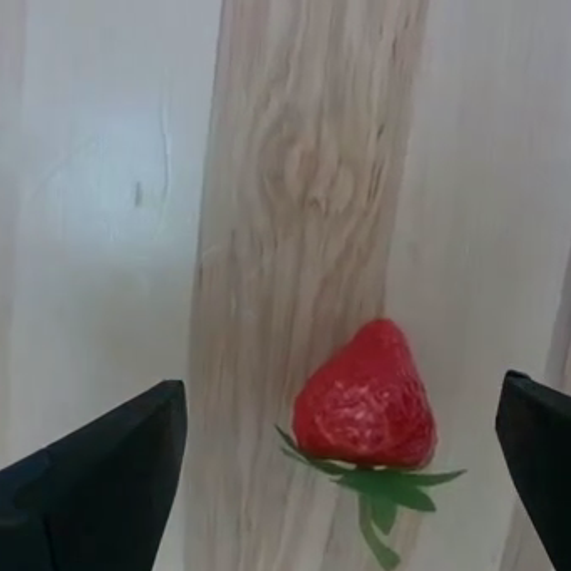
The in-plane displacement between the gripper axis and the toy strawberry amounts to 0.005 m right and 0.005 m down.
